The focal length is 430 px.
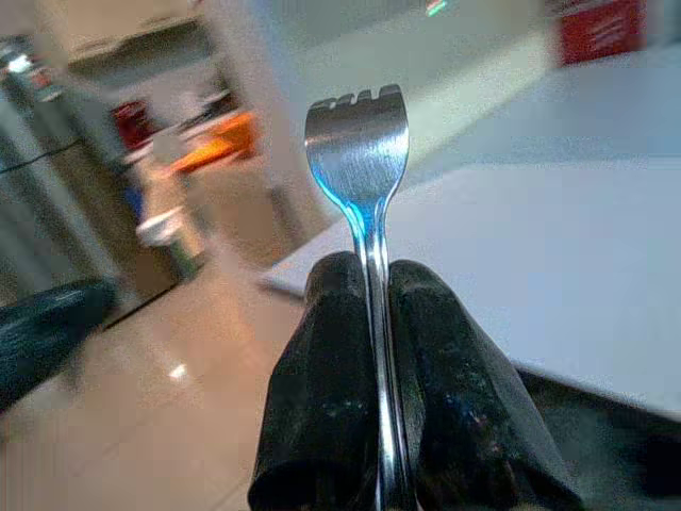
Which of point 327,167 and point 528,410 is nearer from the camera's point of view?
point 528,410

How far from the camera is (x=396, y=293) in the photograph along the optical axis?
3.10 inches

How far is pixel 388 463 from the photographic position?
68mm

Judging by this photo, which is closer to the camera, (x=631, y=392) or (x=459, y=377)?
(x=459, y=377)

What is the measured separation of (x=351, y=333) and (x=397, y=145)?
0.064 m

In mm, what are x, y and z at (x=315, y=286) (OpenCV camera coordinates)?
(-5, 7, 87)

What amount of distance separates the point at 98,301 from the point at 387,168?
130 millimetres

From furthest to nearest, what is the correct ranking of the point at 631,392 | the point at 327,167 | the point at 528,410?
1. the point at 631,392
2. the point at 327,167
3. the point at 528,410

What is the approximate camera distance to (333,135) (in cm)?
11.6

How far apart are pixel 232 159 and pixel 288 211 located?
13.75 inches

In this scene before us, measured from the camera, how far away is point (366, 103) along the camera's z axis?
0.123 meters

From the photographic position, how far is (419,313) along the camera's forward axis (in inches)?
2.75

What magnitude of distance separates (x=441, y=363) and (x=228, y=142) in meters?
0.894

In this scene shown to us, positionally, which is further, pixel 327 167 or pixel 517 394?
pixel 327 167

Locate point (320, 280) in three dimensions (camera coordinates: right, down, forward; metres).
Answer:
(-0.004, 0.006, 0.090)

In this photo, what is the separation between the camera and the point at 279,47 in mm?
427

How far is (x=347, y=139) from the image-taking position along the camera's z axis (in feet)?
0.377

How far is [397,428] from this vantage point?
0.067 metres

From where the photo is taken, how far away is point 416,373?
0.063m

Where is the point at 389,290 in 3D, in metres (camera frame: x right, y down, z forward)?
(0.010, 0.008, 0.086)

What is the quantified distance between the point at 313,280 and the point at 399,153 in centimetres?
4.3

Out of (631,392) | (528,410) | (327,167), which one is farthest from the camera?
(631,392)
